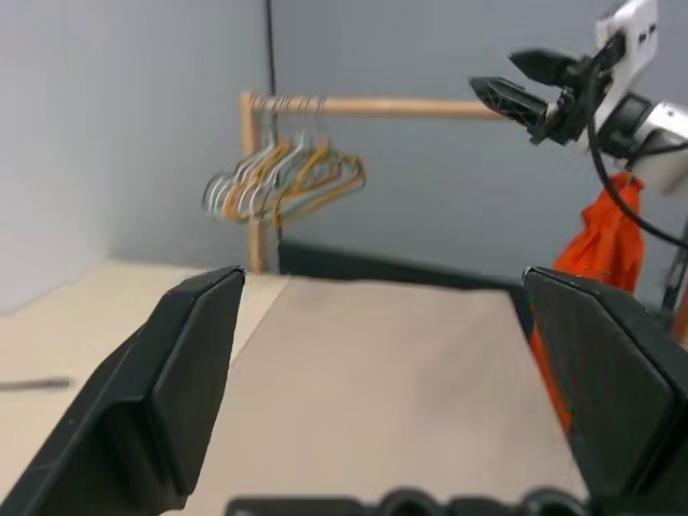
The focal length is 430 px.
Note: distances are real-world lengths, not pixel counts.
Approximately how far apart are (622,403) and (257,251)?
2.504 feet

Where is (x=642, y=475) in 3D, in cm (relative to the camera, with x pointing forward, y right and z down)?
(6.6, 4.7, 3.4)

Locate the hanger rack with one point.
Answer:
(321,109)

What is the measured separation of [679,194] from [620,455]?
0.362 meters

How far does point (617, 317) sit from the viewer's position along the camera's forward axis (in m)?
0.075

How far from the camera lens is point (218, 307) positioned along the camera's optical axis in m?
0.086

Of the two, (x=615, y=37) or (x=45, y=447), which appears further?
(x=615, y=37)

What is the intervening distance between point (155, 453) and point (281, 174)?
2.214ft

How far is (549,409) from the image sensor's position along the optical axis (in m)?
0.472

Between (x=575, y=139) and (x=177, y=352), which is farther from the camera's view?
(x=575, y=139)

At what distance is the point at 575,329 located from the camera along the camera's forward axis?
0.085 m

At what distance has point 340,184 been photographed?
32.55 inches

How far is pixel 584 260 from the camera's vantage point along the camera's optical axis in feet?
1.942

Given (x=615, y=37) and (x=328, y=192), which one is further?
(x=328, y=192)

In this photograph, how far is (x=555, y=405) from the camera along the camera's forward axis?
47.5 cm

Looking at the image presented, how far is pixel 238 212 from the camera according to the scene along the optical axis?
2.180 ft

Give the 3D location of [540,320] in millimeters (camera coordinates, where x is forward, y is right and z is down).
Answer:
(101, 47, 15)

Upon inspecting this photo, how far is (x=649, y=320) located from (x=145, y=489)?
0.289 feet
